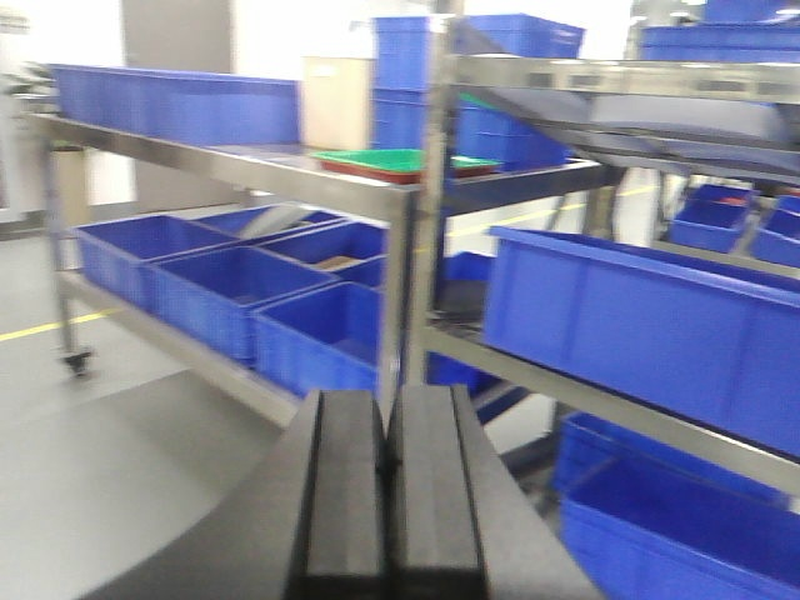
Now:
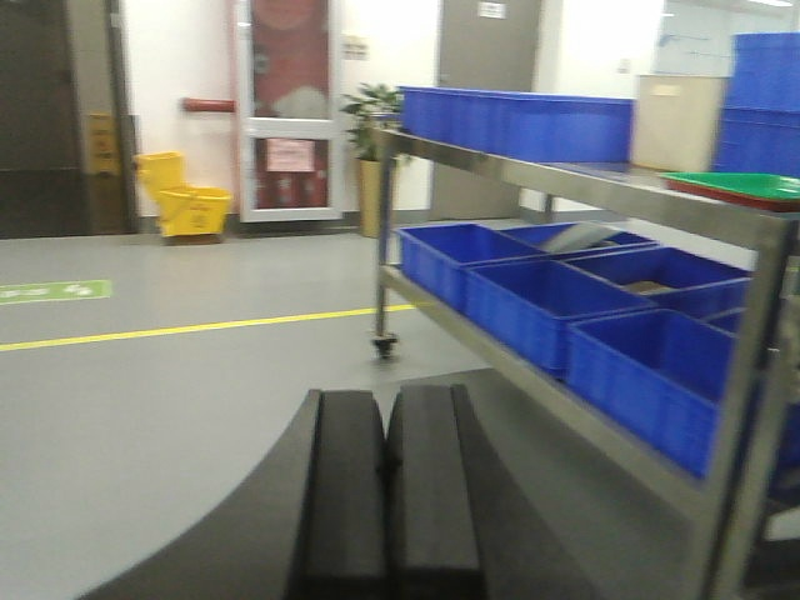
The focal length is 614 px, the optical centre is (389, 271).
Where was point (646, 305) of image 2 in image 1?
[329, 281]
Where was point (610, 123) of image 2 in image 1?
[278, 103]
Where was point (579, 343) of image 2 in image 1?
[264, 328]
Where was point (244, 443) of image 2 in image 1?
out of view
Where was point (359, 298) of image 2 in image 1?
[47, 310]
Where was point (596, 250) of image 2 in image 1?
[290, 231]
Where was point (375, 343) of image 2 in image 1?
[65, 360]
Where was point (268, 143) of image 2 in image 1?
out of view
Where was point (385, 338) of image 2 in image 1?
[76, 353]
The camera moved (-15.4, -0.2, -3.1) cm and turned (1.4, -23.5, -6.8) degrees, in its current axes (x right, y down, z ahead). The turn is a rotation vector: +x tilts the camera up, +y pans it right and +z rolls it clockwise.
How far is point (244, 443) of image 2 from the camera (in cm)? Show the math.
Same point in image 1: out of view, so can't triangulate
Depth ~ 182.7 cm
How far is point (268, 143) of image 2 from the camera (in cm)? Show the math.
Same point in image 1: out of view, so can't triangulate
Depth ~ 395.8 cm
